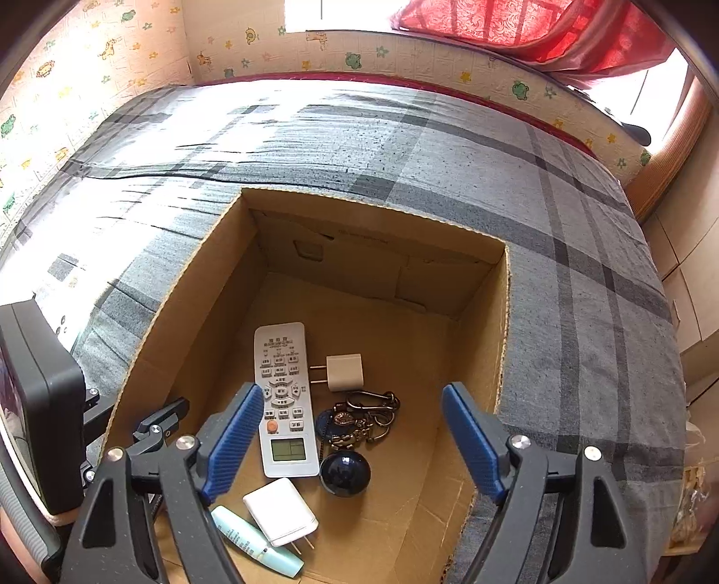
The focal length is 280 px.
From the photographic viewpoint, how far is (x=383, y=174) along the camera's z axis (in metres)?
0.40

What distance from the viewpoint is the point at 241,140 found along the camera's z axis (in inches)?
18.71

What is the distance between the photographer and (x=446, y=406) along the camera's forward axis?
0.10 metres

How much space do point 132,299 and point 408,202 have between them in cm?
40.3

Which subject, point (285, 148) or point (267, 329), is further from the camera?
point (285, 148)

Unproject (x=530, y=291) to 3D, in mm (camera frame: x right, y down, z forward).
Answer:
(219, -25, 295)

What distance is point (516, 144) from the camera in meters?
0.48

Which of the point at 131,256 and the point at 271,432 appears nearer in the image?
the point at 271,432

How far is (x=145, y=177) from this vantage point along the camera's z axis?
430mm

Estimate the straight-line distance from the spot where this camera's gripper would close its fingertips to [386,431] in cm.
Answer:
11.2

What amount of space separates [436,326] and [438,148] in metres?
0.39

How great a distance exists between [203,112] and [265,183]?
53.2 centimetres

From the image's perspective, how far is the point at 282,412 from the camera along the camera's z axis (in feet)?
0.68

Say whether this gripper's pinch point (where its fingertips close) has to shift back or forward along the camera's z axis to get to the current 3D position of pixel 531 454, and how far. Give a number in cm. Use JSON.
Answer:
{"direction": "back", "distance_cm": 6.9}

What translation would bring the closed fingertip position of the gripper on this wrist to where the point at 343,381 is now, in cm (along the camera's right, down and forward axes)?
(-0.9, 1.9, 8.7)

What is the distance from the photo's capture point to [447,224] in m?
0.17

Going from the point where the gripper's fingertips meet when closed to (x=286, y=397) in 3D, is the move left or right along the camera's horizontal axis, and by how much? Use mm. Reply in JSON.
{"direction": "left", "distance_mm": 57}

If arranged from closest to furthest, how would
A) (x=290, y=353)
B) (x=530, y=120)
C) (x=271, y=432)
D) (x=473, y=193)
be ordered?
1. (x=271, y=432)
2. (x=290, y=353)
3. (x=473, y=193)
4. (x=530, y=120)

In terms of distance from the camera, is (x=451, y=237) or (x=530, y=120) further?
(x=530, y=120)

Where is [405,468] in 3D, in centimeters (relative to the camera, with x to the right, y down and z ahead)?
(4.2, 13.1, 20.3)

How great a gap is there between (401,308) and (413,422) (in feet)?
0.36

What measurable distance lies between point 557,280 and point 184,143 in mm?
811

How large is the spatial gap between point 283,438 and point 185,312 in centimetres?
12.4

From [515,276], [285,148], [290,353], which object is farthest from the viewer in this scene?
[285,148]

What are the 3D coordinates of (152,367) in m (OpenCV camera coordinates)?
(-0.140, 0.039, 0.152)

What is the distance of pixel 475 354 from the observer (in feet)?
0.60

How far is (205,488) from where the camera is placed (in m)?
0.06
